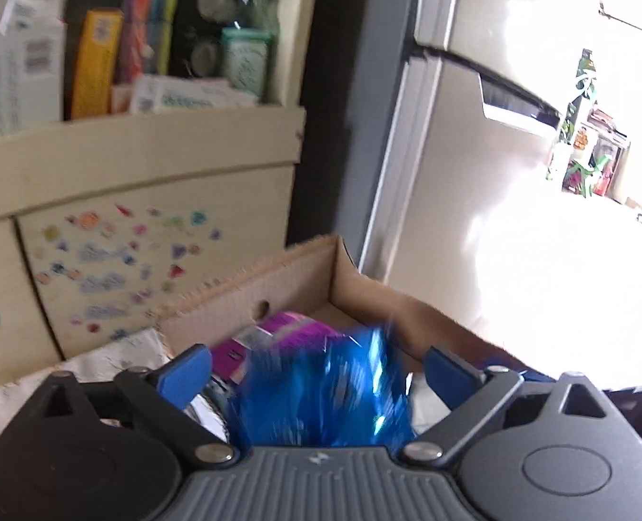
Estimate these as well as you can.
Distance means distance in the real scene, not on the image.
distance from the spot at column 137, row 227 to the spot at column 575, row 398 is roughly 310 mm
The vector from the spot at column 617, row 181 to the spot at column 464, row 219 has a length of 3924 mm.
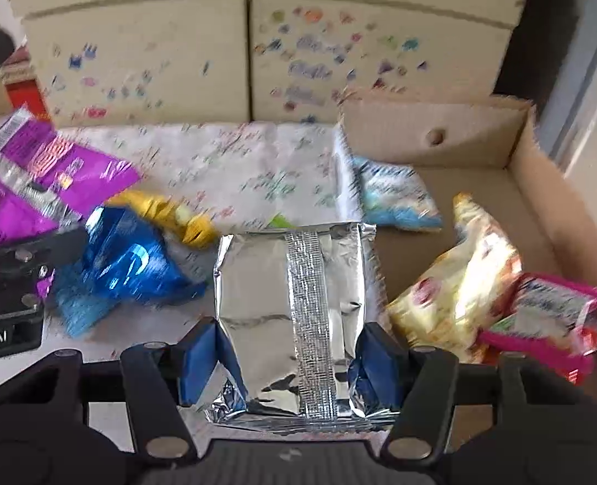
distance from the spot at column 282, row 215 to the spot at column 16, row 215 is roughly 232 mm
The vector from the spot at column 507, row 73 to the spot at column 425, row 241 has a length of 316 mm.
